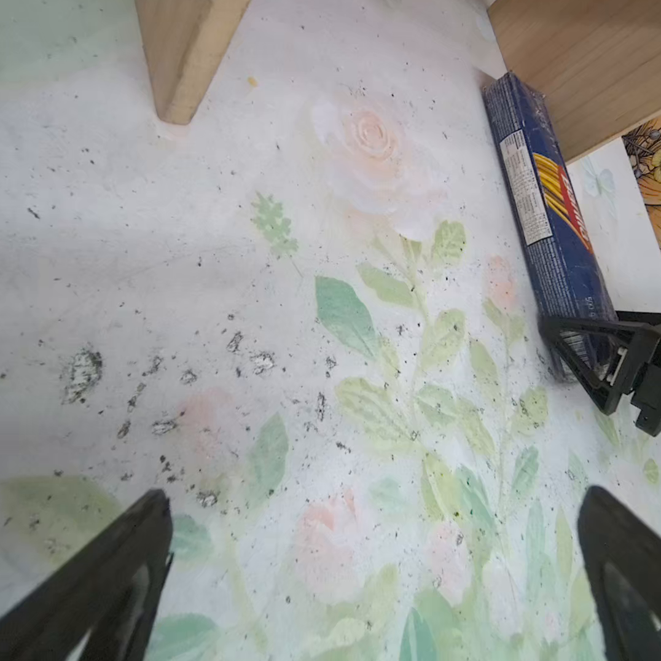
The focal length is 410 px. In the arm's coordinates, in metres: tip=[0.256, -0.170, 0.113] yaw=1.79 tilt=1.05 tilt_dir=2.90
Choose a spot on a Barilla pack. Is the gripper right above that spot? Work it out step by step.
Barilla pack: pixel (558, 250)
Going straight down, the gripper lands at: (222, 502)
Gap right in the image ≈ 0.251 m
Gap up in the image ≈ 0.174 m
Image right, in the arm's axes = (cos(yaw), sin(yaw)) = (cos(1.79), sin(1.79)) = (-0.217, 0.976)
Image up, in the arm's axes = (-sin(yaw), cos(yaw)) = (-0.976, -0.217)
Move = gap right × image right + gap up × image up = 0.251 × (-0.217, 0.976) + 0.174 × (-0.976, -0.217) = (-0.224, 0.207) m
New position = tip + move = (0.256, -0.170) + (-0.224, 0.207) = (0.032, 0.037) m
Distance to move = √((-0.224)² + 0.207²) = 0.305 m
Lined up (within 0.02 m)? 0.305 ≥ 0.02, so no
